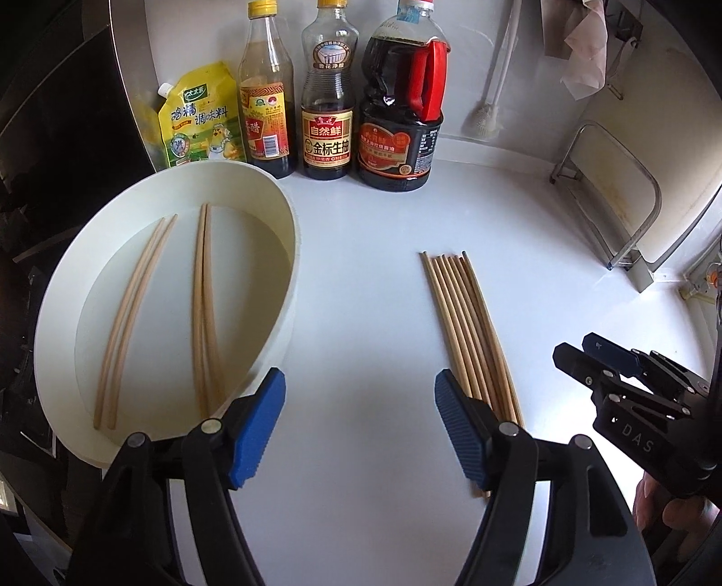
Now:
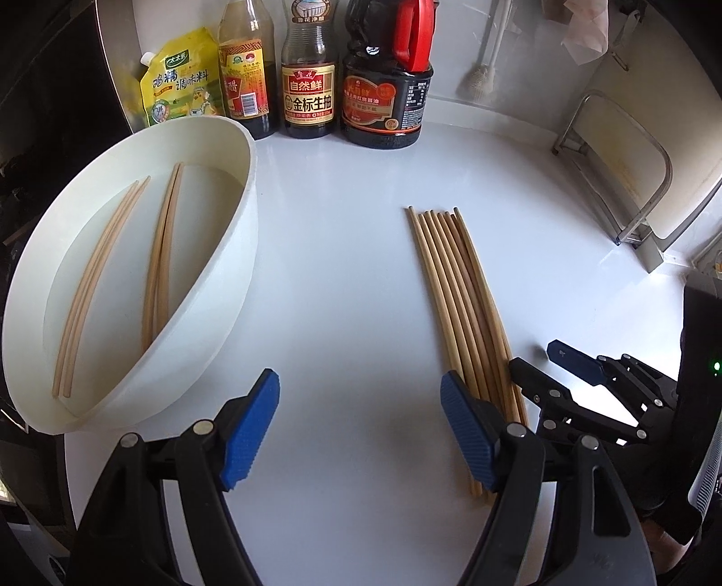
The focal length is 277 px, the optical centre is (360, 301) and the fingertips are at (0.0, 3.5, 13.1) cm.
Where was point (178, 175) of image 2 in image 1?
[207, 214]
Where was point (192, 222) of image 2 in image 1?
[228, 265]
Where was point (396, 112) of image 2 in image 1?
[409, 159]
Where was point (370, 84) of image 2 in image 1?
[386, 133]
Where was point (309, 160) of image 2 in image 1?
[328, 201]
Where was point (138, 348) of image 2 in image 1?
[190, 388]
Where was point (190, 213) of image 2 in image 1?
[225, 254]
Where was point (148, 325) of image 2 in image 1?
[200, 369]
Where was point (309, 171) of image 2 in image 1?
[328, 211]
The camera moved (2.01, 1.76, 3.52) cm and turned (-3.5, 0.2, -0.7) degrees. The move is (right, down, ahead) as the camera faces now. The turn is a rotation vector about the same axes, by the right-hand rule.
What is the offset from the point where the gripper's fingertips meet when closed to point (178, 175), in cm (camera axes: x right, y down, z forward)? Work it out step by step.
Match in image 1: (207, 214)
Lens distortion: too large to triangulate
Estimated depth: about 21.5 cm
Right of the camera: about -18.5 cm
Down from the camera: about -12.9 cm
From the fingertips = (right, down, depth) - fingertips = (-18.5, -12.9, 21.5) - (0.0, 3.5, 13.1) = (-18.5, -16.4, 8.4) cm
Between the fingers? no
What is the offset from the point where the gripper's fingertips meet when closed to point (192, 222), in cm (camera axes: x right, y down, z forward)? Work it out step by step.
Match in image 1: (228, 265)
Lens distortion: too large to triangulate
Estimated depth: about 19.2 cm
Right of the camera: about -14.0 cm
Down from the camera: about -6.5 cm
From the fingertips = (right, down, depth) - fingertips = (-14.0, -6.5, 19.2) - (0.0, 3.5, 13.1) = (-14.0, -10.0, 6.1) cm
Between the fingers? no
